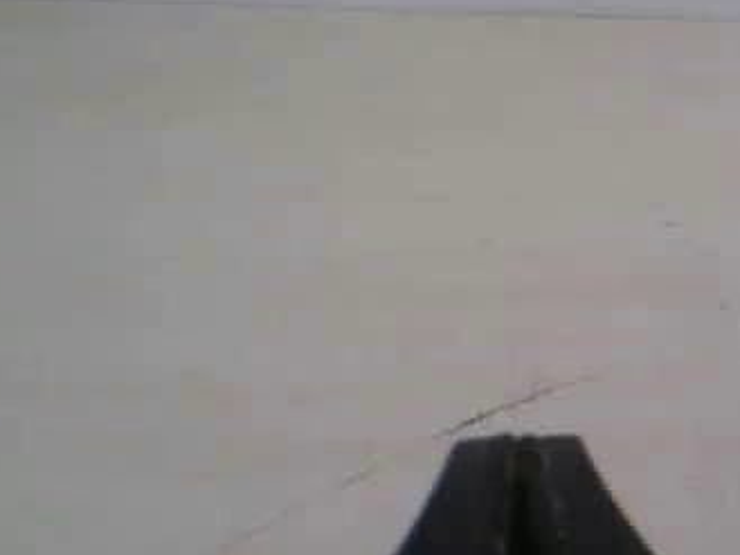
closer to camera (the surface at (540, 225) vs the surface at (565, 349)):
the surface at (565, 349)
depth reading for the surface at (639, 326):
0.424 meters
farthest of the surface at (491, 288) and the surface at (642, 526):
the surface at (491, 288)
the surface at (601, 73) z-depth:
0.608 meters
